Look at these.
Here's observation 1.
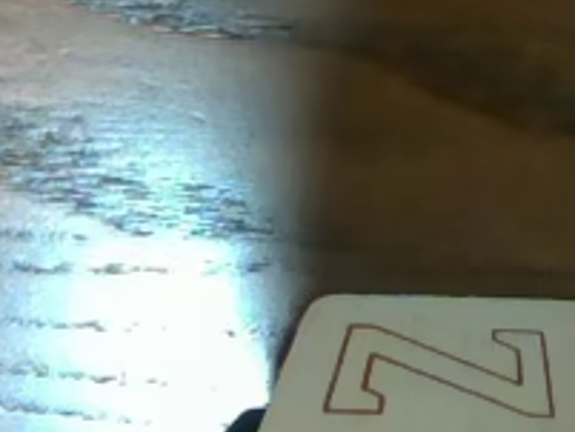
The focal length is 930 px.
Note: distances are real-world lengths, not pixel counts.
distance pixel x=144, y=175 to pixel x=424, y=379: 3.5 cm
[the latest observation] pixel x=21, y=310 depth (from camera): 10.4 cm
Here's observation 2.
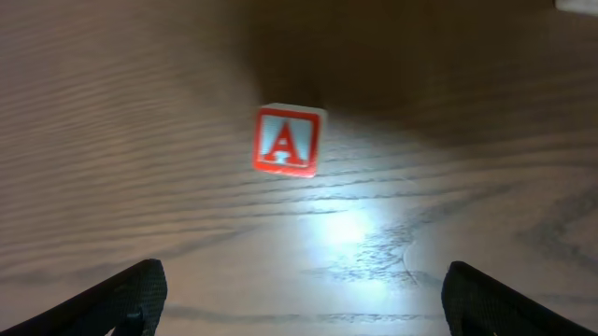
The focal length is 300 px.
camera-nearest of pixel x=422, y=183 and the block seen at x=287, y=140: the block seen at x=287, y=140
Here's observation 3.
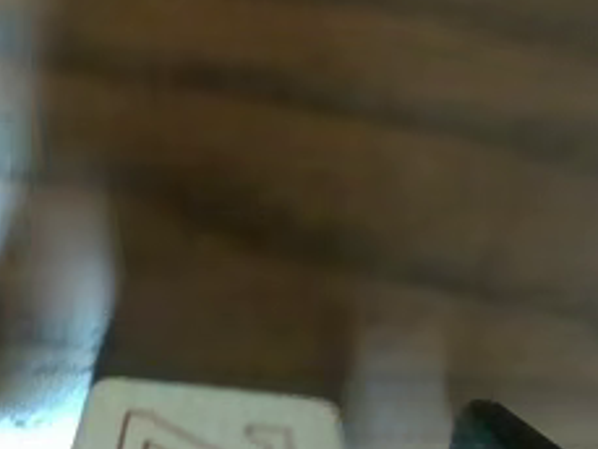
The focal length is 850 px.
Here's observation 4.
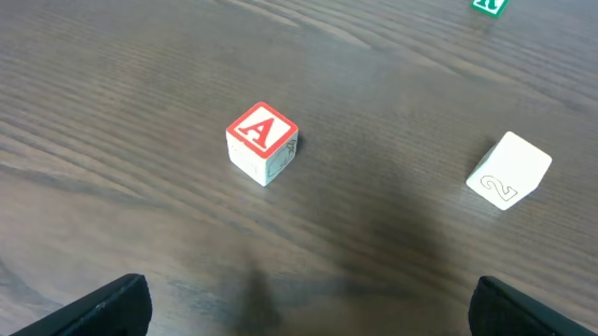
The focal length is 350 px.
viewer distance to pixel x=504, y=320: 7.8 cm
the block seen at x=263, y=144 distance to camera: 19.2 cm
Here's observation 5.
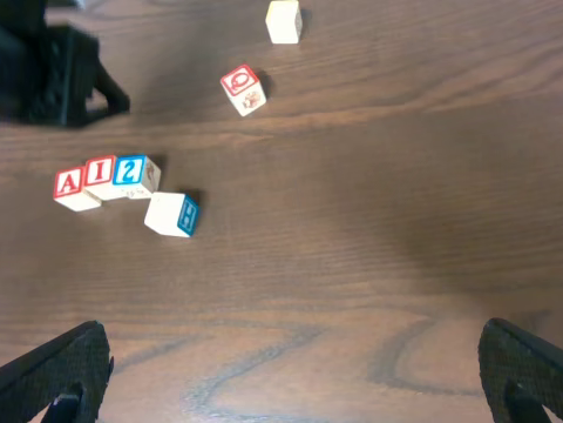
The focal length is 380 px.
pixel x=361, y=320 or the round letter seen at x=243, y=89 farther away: the round letter seen at x=243, y=89
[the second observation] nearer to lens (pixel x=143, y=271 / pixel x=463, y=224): pixel x=143, y=271
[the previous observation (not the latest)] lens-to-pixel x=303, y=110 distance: 24.6 cm
